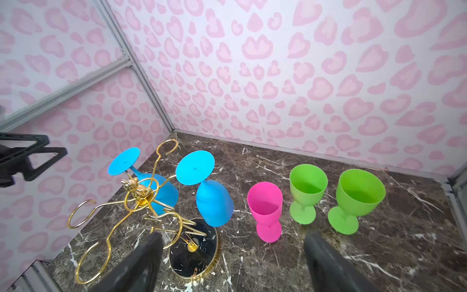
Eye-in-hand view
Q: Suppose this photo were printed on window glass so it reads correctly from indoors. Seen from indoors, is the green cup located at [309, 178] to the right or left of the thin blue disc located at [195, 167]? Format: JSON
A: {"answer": "right"}
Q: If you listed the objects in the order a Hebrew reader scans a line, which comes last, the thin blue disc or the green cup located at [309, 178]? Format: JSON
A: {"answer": "the thin blue disc"}
